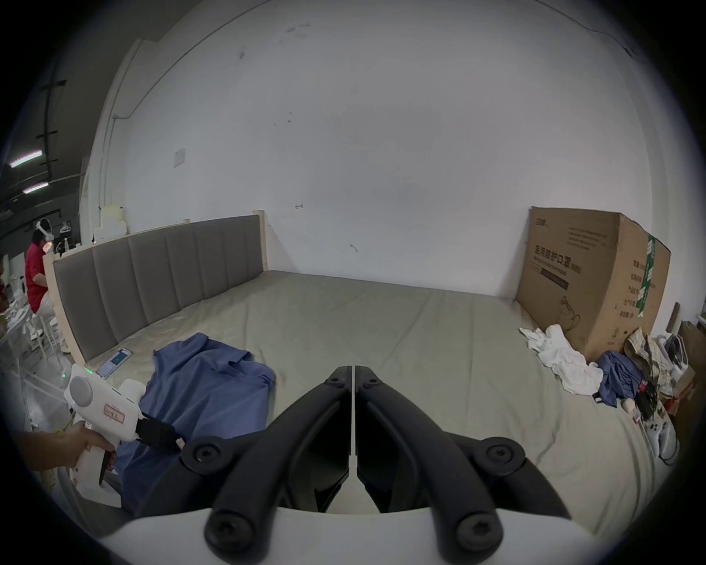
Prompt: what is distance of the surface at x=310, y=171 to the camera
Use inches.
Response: Around 41.3 in.

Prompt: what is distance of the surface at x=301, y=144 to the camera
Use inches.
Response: Around 39.6 in.

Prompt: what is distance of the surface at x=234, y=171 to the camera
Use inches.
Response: Around 46.2 in.

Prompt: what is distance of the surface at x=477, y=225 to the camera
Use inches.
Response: Around 35.2 in.

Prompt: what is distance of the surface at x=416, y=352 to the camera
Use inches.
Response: Around 21.3 in.

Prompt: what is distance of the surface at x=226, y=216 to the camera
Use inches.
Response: Around 51.3 in.

